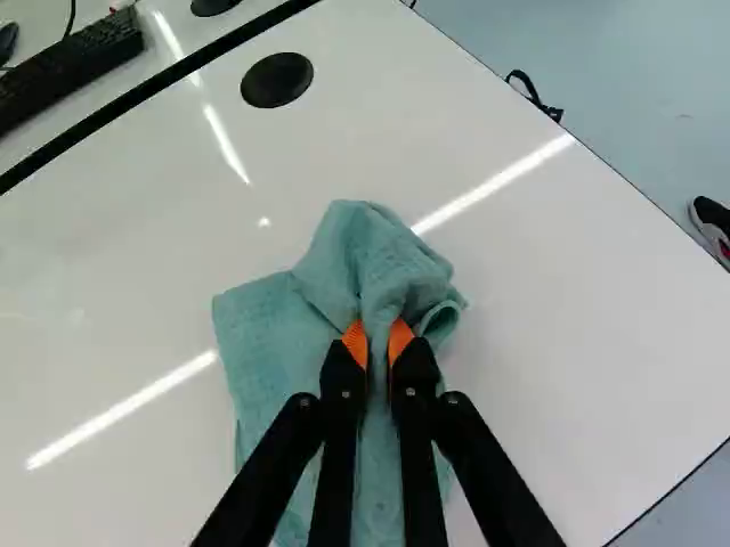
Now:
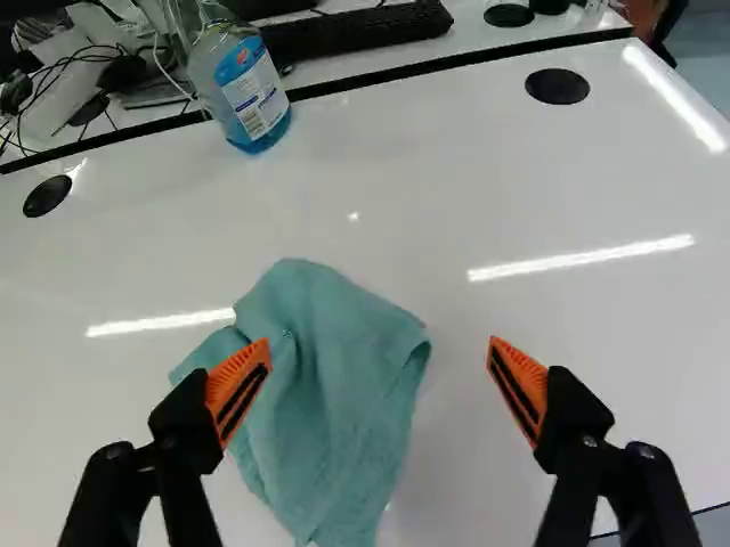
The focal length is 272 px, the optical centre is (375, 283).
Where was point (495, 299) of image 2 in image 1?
[223, 422]
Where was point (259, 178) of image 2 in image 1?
out of view
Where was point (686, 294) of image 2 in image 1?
hidden
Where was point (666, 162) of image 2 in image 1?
[403, 145]
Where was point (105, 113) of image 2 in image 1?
out of view
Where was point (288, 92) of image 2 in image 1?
out of view
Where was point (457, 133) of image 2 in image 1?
[166, 188]
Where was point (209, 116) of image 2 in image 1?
out of view
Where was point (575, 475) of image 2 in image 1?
on the gripper
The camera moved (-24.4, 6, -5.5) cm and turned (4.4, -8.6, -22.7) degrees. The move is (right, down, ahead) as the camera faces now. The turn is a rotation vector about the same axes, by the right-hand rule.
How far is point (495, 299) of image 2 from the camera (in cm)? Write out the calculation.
Same point in image 1: (223, 422)
Lens distortion: small
Corrected for the turn = (223, 422) rotated by (-4.4, 8.6, 22.7) degrees = (226, 377)
Shift in x = 226 - 495 = -269 px
Pixels from centre = 226 - 375 = -149 px
Depth = (focal length × move right - pixels from centre × move ahead) / shift = (272 × (-24.4) - (-149) × (-5.5)) / (-269) = (-6636.8 - 819.5) / (-269) = -7456.3 / (-269) = 27.7 cm
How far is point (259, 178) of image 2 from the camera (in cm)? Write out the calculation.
Same point in image 1: out of view, so can't triangulate
Estimated depth ≈ 38.5 cm
